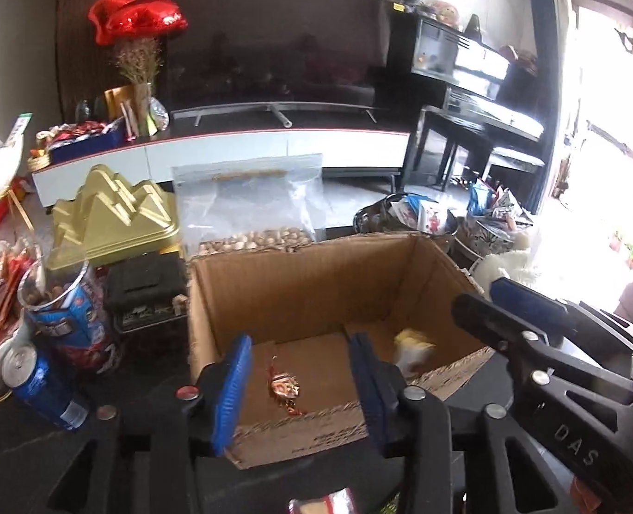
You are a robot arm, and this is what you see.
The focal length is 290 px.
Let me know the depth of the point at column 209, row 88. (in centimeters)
117.9

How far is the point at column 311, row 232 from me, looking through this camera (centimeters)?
44.4

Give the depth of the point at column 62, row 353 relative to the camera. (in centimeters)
20.8

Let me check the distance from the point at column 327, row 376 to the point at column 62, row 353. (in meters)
0.315

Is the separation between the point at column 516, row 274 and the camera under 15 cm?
no

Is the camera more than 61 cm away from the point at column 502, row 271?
no

